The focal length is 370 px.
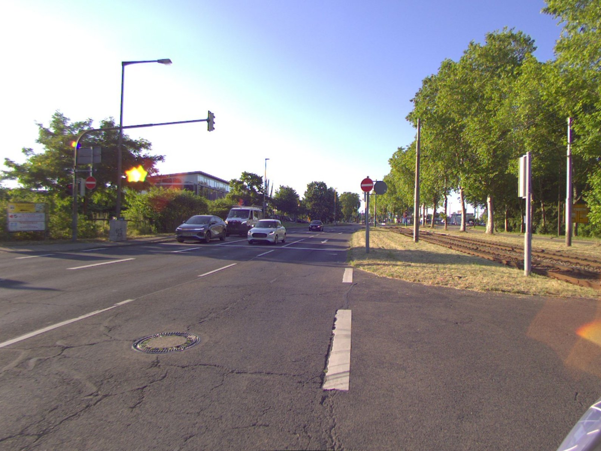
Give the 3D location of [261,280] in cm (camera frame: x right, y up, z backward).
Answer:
(-93, -128, -899)

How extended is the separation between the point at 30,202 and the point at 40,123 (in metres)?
7.24

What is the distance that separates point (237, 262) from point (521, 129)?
27.4 m

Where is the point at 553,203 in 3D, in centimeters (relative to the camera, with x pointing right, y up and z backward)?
(4484, 380, -6549)

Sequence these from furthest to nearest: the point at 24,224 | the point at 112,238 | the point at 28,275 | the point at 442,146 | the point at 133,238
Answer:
the point at 442,146 > the point at 133,238 > the point at 112,238 > the point at 24,224 > the point at 28,275

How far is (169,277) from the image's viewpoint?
928 centimetres

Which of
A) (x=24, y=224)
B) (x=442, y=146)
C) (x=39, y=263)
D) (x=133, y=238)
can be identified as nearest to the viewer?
(x=39, y=263)

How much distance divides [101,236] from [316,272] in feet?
56.8

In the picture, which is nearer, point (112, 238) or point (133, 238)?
point (112, 238)

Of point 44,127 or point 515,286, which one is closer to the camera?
point 515,286

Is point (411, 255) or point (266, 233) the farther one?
point (266, 233)

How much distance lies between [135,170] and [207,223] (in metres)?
5.93

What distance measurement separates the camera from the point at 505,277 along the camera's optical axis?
9229mm

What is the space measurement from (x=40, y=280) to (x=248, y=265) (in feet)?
17.5

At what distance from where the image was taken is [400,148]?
77.7 meters

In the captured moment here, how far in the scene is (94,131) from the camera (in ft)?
70.6

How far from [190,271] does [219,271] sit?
0.79 m

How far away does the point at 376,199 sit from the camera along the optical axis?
77.1 meters

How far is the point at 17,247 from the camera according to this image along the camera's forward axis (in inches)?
598

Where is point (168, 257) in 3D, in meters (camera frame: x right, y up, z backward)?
(-4.79, -1.12, -13.64)

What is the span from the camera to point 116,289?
751 centimetres

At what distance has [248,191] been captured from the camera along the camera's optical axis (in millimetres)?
56013

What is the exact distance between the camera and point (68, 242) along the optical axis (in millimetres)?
17758
